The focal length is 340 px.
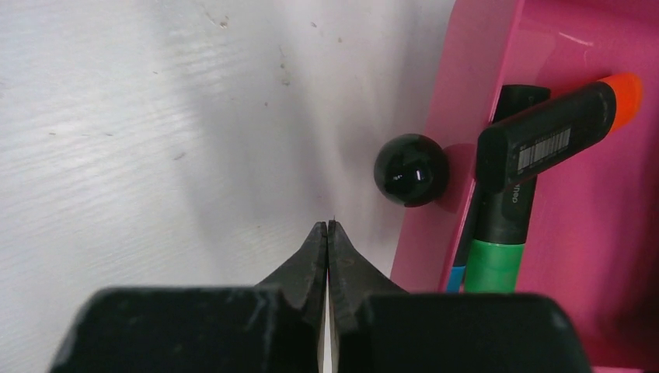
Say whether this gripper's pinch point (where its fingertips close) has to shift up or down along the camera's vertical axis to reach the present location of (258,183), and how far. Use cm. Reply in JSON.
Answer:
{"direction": "up", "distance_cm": 2.1}

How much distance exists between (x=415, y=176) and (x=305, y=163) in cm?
8.6

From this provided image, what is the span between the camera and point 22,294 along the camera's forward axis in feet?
0.57

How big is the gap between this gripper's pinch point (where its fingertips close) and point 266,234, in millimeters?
68

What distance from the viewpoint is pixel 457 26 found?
145mm

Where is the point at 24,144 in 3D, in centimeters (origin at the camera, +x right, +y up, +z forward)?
(-14.7, 2.1, 16.0)

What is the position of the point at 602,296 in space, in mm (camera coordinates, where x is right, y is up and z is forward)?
(154, -60, 188)

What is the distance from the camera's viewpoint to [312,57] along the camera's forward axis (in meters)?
0.19

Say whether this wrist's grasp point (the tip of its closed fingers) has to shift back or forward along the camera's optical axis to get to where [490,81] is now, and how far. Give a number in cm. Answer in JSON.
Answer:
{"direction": "back", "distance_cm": 3.3}

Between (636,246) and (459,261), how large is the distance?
10.9 centimetres

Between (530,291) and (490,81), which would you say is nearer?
(490,81)

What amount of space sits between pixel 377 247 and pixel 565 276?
109mm

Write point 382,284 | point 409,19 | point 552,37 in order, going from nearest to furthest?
point 382,284 → point 552,37 → point 409,19

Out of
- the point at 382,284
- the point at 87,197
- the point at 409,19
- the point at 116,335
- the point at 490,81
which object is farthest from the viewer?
the point at 409,19

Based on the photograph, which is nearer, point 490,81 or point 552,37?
point 490,81

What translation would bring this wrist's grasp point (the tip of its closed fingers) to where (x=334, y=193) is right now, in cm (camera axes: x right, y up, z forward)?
(0.4, 1.6, 6.3)

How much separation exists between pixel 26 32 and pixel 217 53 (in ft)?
0.27

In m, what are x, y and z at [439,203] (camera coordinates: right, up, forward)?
(0.045, -0.006, 0.139)

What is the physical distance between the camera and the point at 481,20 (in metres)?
0.13

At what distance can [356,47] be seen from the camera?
19.5 centimetres

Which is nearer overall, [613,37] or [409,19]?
[613,37]

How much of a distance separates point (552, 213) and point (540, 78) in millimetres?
68

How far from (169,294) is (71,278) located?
19.5 centimetres

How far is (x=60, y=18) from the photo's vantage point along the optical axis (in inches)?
6.01

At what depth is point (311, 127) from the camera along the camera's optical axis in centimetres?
19.8

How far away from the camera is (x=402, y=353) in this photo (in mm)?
30

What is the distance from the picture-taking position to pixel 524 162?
11.0 centimetres
